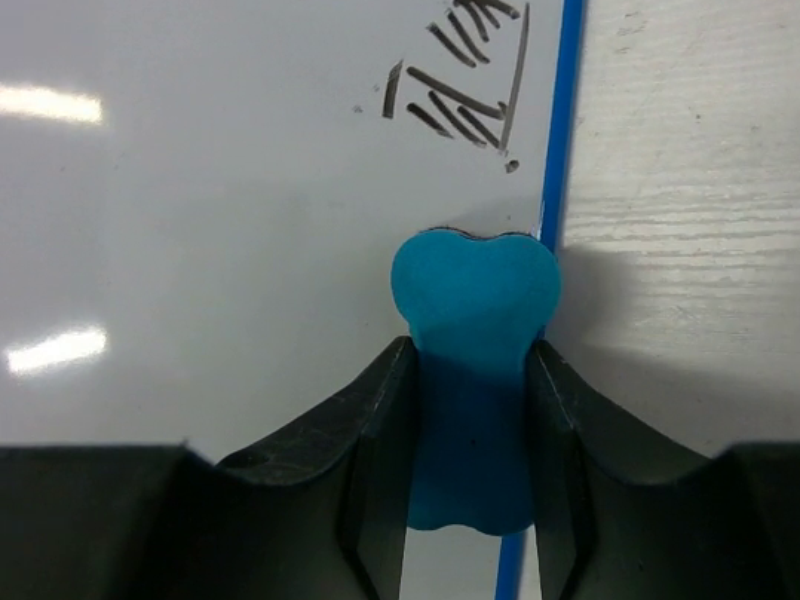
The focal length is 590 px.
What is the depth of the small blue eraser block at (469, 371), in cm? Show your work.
Physical size ≈ 6.6 cm
Endpoints: (459, 523), (479, 240)
Apparent size = √((479 − 459)² + (523 − 240)²) = 284 px
Distance = focal length × physical size / apparent size = 590 × 6.6 / 284 = 13.7 cm
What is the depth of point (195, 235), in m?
0.240
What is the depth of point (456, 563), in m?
0.180
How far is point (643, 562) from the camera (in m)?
0.052
